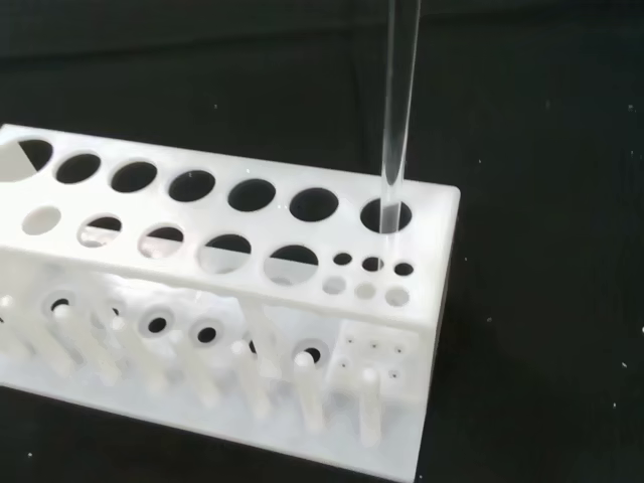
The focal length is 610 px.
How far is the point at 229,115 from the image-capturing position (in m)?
0.434

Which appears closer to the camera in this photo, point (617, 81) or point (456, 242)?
point (456, 242)

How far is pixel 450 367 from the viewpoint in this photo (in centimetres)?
30.8

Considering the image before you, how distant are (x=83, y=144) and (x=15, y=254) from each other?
0.064 metres

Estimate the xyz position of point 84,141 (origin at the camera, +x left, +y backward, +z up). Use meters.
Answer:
(0.116, -0.298, 0.049)

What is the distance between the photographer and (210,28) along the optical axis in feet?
1.632

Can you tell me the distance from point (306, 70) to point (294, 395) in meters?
0.259

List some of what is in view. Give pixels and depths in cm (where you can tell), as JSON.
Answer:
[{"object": "white test tube rack", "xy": [230, 292], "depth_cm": 24.0}, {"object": "clear glass rod", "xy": [397, 100]}]

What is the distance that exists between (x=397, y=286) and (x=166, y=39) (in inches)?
13.76

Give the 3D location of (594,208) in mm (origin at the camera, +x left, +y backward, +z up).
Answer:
(-157, -362, 20)

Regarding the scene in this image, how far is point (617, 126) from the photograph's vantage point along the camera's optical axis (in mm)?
400

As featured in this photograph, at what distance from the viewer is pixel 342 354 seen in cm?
29.7

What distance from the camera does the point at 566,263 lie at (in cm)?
34.1

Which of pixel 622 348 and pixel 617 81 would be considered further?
pixel 617 81

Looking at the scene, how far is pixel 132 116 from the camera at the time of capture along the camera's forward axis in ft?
1.444

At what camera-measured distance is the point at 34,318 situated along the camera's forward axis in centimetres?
28.2

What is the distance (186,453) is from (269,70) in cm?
28.5

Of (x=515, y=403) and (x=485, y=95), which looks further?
(x=485, y=95)
